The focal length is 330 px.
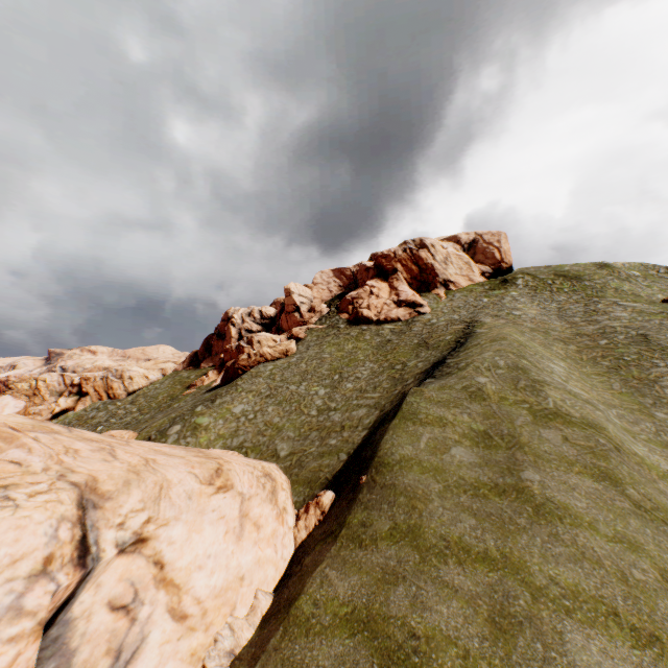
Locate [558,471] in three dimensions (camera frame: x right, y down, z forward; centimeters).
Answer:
(919, 561, 1364)

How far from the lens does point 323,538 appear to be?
13.3 m

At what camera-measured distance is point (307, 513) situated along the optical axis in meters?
15.5

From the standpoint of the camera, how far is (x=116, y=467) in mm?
10586

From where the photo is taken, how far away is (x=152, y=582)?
9.27 m

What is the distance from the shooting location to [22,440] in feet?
30.7

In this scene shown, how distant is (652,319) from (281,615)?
140ft

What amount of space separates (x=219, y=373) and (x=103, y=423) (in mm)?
18475

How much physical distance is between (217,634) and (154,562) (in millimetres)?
2988

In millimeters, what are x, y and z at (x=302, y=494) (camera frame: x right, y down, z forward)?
(-1929, 9706, 20234)

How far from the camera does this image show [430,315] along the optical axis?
4875cm

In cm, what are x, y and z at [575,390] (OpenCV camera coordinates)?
(1469, 346, 2031)

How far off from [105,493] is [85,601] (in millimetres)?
2464

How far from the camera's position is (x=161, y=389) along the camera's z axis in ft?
196

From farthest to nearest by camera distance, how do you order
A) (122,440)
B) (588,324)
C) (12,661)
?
(588,324) → (122,440) → (12,661)

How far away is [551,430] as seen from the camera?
16031mm

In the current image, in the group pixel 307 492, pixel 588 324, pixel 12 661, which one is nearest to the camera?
pixel 12 661

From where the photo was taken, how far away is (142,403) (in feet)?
182

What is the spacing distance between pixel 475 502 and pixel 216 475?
987 cm

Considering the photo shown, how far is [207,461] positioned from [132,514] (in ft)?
12.7

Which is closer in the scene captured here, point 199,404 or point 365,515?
point 365,515

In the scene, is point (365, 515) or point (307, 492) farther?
point (307, 492)
